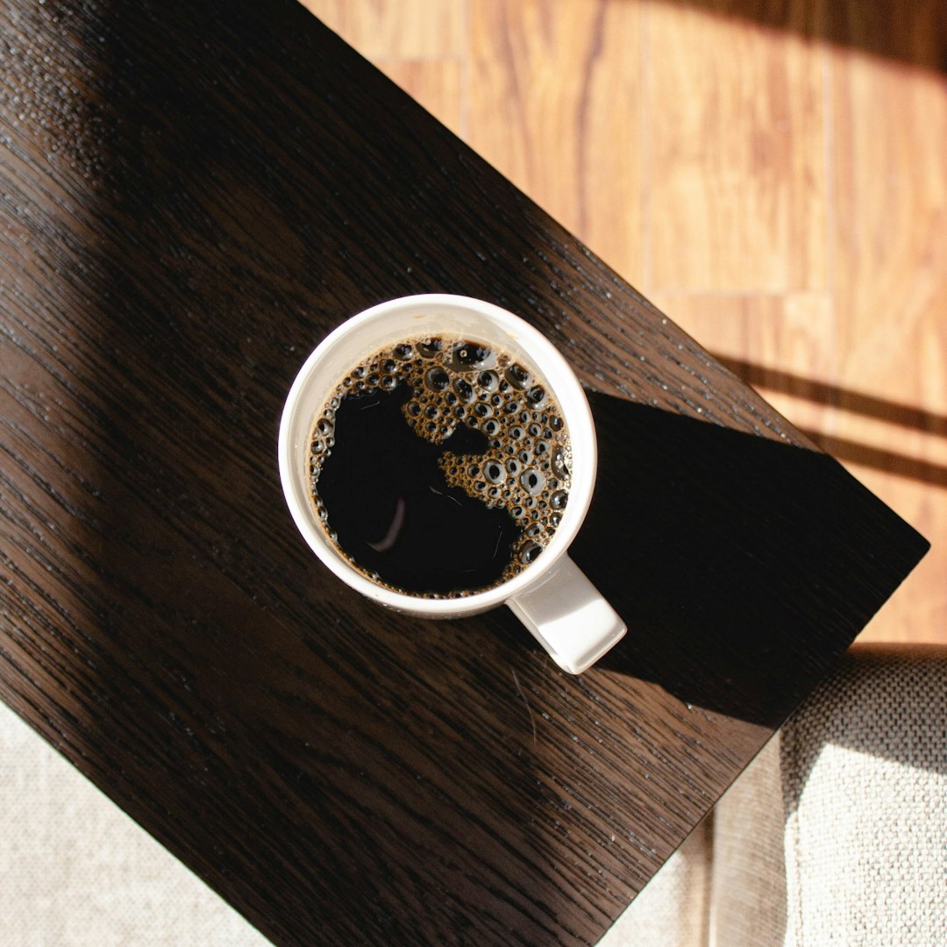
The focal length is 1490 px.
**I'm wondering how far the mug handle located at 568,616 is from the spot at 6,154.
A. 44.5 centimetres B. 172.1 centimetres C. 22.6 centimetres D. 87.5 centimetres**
C.

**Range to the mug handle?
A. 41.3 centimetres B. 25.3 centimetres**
A.

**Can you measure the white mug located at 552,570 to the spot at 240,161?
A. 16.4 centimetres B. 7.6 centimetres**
A.

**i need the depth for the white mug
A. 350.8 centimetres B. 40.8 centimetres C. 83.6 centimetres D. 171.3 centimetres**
B.

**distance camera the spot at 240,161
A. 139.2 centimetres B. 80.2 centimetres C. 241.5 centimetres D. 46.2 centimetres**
D.

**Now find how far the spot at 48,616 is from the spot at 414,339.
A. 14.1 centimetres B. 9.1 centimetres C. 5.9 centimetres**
A.

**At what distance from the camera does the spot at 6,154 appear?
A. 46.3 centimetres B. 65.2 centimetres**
A.

